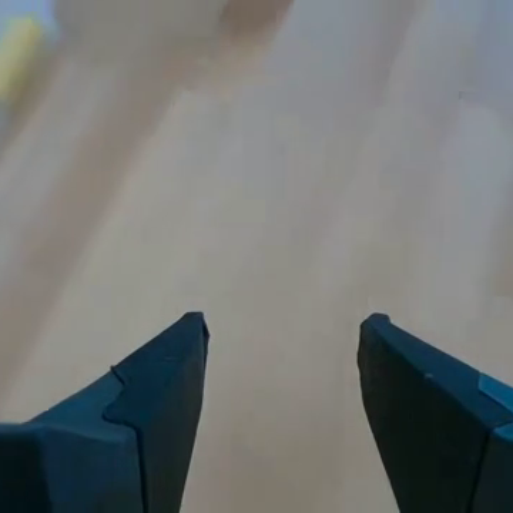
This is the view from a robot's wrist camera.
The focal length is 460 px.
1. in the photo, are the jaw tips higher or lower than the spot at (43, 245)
lower
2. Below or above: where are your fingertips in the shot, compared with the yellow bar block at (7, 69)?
below
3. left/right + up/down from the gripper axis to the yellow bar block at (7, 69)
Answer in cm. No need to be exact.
18 left; 7 up
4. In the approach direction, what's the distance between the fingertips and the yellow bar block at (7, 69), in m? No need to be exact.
0.27
